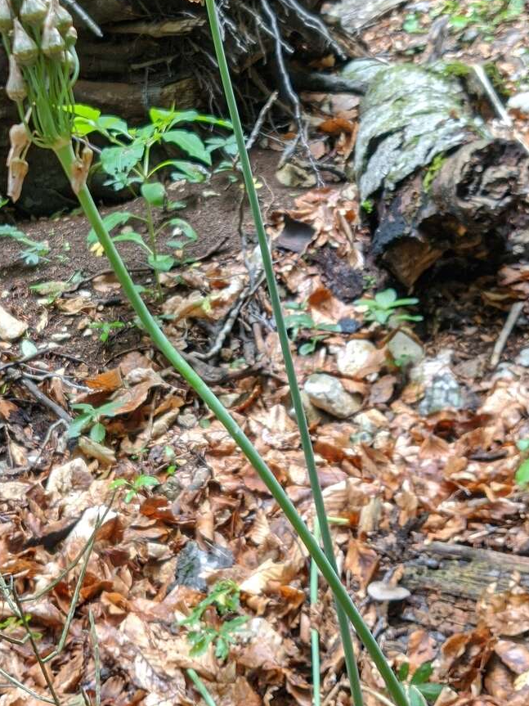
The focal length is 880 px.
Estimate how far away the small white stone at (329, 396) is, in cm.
314.3
